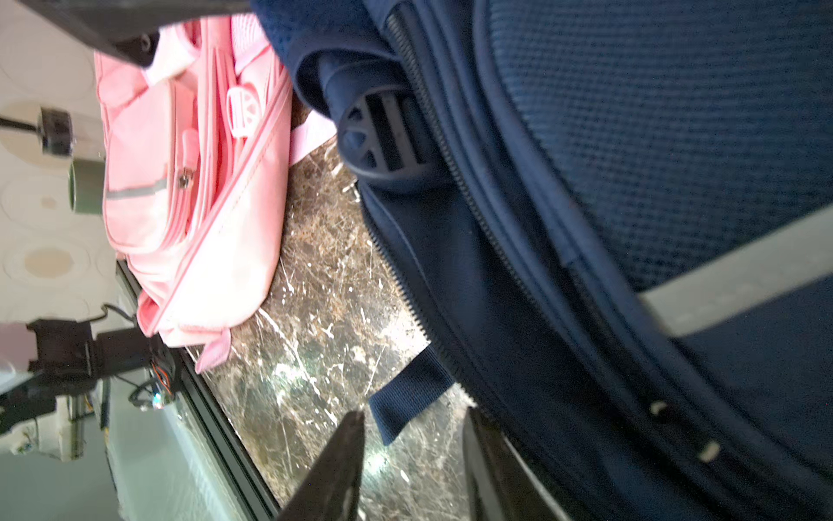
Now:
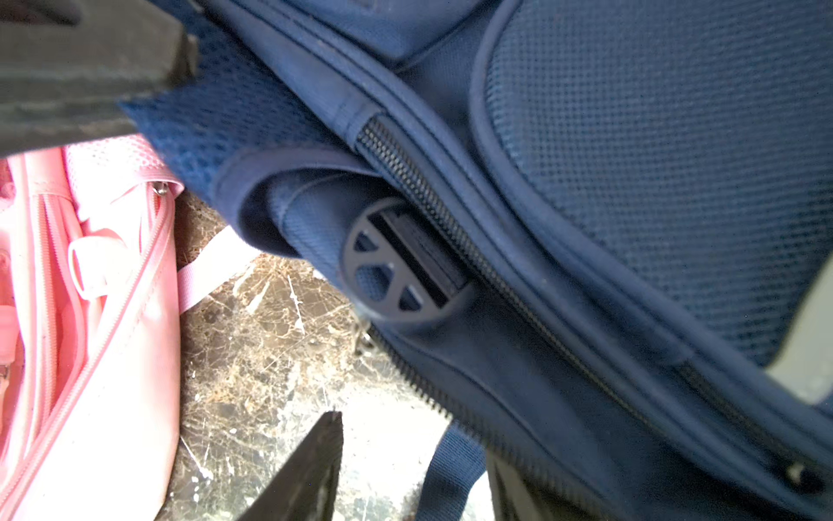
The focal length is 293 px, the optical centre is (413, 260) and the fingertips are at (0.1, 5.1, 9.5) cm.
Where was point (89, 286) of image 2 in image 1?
[236, 126]
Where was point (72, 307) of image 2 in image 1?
[226, 140]
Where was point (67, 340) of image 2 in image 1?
[223, 165]
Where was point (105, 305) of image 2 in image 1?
[245, 144]
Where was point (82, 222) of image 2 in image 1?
[237, 75]
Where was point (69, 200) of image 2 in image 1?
[230, 56]
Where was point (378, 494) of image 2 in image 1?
[392, 347]
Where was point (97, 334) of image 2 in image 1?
[237, 164]
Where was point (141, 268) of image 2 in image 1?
[265, 118]
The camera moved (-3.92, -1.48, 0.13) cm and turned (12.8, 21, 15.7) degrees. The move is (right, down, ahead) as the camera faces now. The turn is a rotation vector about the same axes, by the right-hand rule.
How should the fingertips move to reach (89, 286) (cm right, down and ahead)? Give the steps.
In image 1: (236, 126)
Lens distortion: small
Corrected for the turn = (236, 126) rotated by (-12.8, -21, -15.7) degrees = (24, 248)
Parallax in x = 24 - 89 = -65 px
Pixels from centre = 24 - 413 = -389 px
Depth = (focal length * move right - pixels from centre * move ahead) / parallax = (293 * (-3.92) - (-389) * 0.13) / (-65) = (-1148.56 - (-50.57)) / (-65) = -1097.99 / (-65) = 16.9 cm
Right of the camera = (x - centre x) * depth / focal length = (89 - 413) * 16.9 / 293 = -18.7 cm
Down from the camera = (y - centre y) * depth / focal length = (286 - 260) * 16.9 / 293 = 1.5 cm
From the fingertips = (right, down, depth) - fingertips = (-18.7, 1.5, 16.9) - (0.1, 5.1, 9.5) = (-18.8, -3.6, 7.4) cm
If I closed now, would that point be between the fingertips? no
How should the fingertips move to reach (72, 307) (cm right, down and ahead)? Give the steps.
In image 1: (226, 140)
Lens distortion: small
Corrected for the turn = (226, 140) rotated by (-12.8, -21, -15.7) degrees = (7, 268)
Parallax in x = 7 - 72 = -65 px
Pixels from centre = 7 - 413 = -406 px
Depth = (focal length * move right - pixels from centre * move ahead) / parallax = (293 * (-3.92) - (-406) * 0.13) / (-65) = (-1148.56 - (-52.78)) / (-65) = -1095.78 / (-65) = 16.9 cm
Right of the camera: about -19.8 cm
Down from the camera: about 2.6 cm
From the fingertips = (right, down, depth) - fingertips = (-19.8, 2.6, 16.9) - (0.1, 5.1, 9.5) = (-19.9, -2.5, 7.4) cm
If I closed now, would that point be between the fingertips? no
